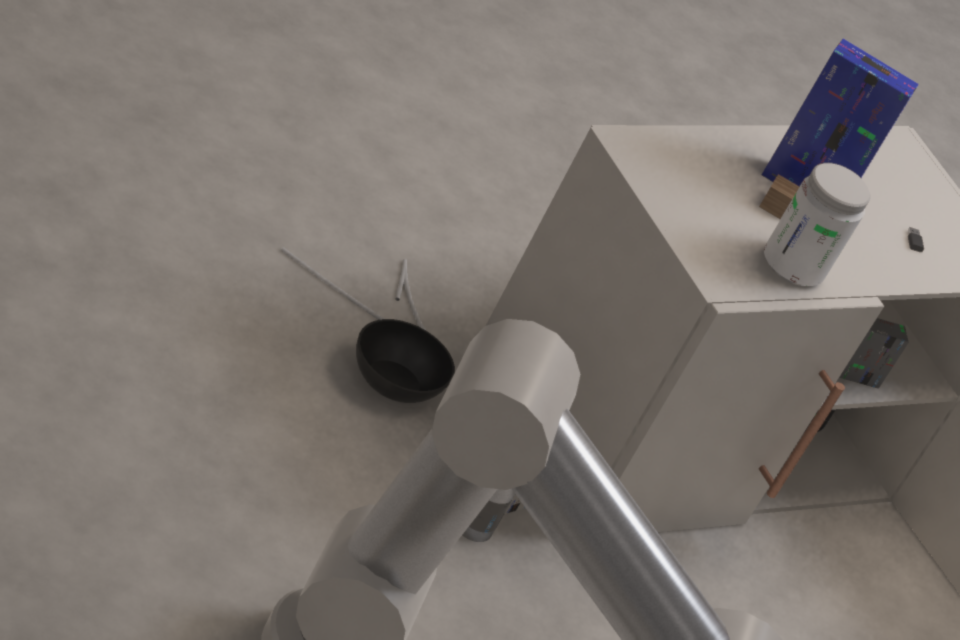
| the block located at (779, 196) distance to camera | 3.13 metres |
| the bowl located at (403, 361) distance to camera | 3.27 metres |
| pixel (763, 152) distance to camera | 3.22 metres |
| pixel (823, 8) distance to camera | 4.22 metres |
| the box located at (842, 116) distance to camera | 3.12 metres |
